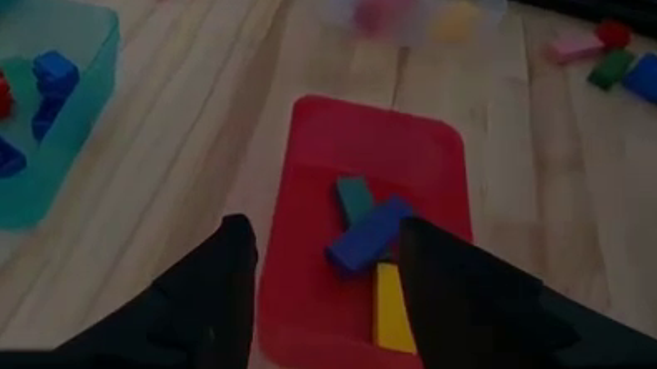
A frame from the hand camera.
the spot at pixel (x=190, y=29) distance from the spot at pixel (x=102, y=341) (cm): 50.8
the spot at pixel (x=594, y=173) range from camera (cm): 50.9
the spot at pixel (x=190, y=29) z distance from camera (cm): 52.2
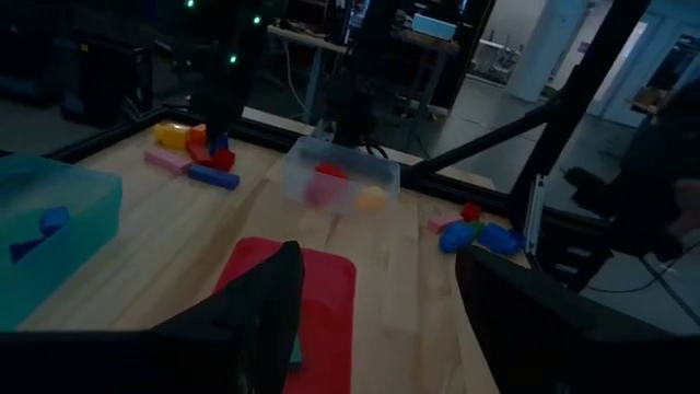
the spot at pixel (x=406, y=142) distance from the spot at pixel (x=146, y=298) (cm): 306.5
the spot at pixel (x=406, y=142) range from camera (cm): 327.3
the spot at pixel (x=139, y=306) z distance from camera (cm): 34.7
